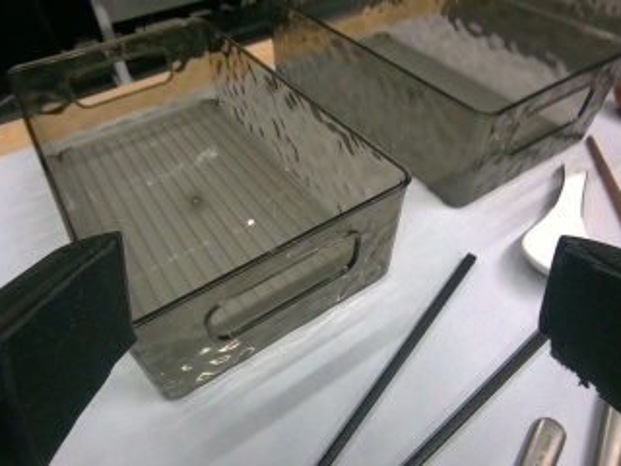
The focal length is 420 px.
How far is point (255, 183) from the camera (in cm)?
32.2
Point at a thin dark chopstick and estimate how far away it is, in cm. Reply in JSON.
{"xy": [365, 406], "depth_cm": 20.6}
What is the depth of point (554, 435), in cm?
19.5
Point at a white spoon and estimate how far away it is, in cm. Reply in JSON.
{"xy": [561, 222], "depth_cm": 27.2}
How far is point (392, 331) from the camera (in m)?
0.236
